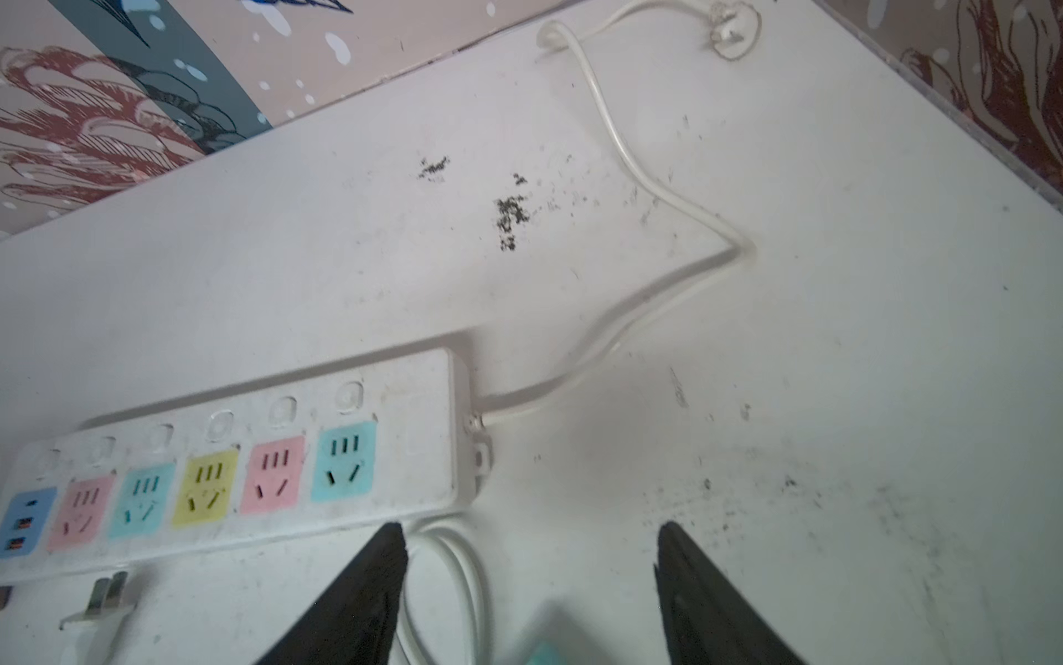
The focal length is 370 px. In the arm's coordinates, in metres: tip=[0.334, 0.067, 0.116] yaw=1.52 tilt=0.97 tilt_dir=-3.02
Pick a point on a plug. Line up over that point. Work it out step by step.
Plug: at (90, 629)
Spot straight below the gripper: (577, 536)
Error right in the picture ≈ -0.251 m
Error up in the picture ≈ -0.039 m
Picture right, in the arm's axes = (cos(yaw), sin(yaw)) = (cos(1.52), sin(1.52)) = (0.051, 0.999)
Picture up, in the arm's axes = (-sin(yaw), cos(yaw)) = (-0.999, 0.051)
Move = error right · picture right + error up · picture up = -0.251 · (0.051, 0.999) + (-0.039) · (-0.999, 0.051) = (0.026, -0.253) m
Goal = tip + move = (0.334, 0.067) + (0.026, -0.253) = (0.360, -0.186) m
Distance to move = √(0.026² + (-0.253)²) = 0.254 m
Lined up to begin with (within 0.02 m)? 0.254 ≥ 0.02, so no
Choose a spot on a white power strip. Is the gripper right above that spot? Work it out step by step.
White power strip: at (345, 449)
Spot straight below the gripper: (577, 536)
Error right in the picture ≈ -0.115 m
Error up in the picture ≈ 0.038 m
Picture right, in the arm's axes = (cos(yaw), sin(yaw)) = (cos(1.52), sin(1.52)) = (0.051, 0.999)
Picture up, in the arm's axes = (-sin(yaw), cos(yaw)) = (-0.999, 0.051)
Move = error right · picture right + error up · picture up = -0.115 · (0.051, 0.999) + 0.038 · (-0.999, 0.051) = (-0.044, -0.113) m
Goal = tip + move = (0.334, 0.067) + (-0.044, -0.113) = (0.290, -0.046) m
Distance to move = √((-0.044)² + (-0.113)²) = 0.121 m
Lined up (within 0.02 m)? 0.121 ≥ 0.02, so no
